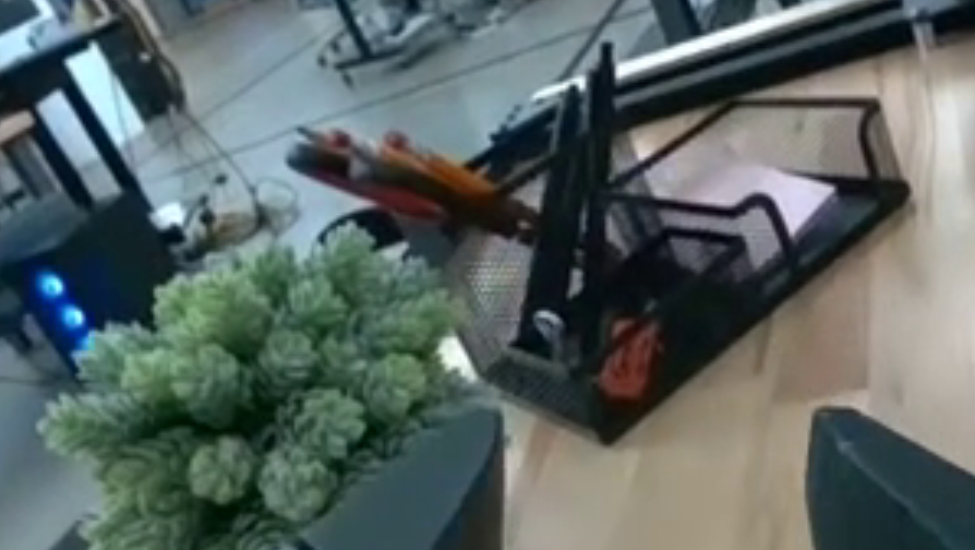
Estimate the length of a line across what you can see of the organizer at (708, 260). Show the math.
Actual span ≈ 22.4 cm
Opposite edges: (469, 355), (896, 162)
Span in the image = √((896 - 469)² + (355 - 162)²) = 469 px
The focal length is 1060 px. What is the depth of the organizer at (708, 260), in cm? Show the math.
Depth = focal length × actual span / span in the image = 1060 × 22.4 / 469 = 50.6 cm
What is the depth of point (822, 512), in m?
0.101
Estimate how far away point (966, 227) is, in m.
0.477
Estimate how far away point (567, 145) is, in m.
0.472
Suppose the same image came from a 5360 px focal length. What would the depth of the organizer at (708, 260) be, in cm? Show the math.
Depth = focal length × actual span / span in the image = 5360 × 22.4 / 469 = 256.0 cm
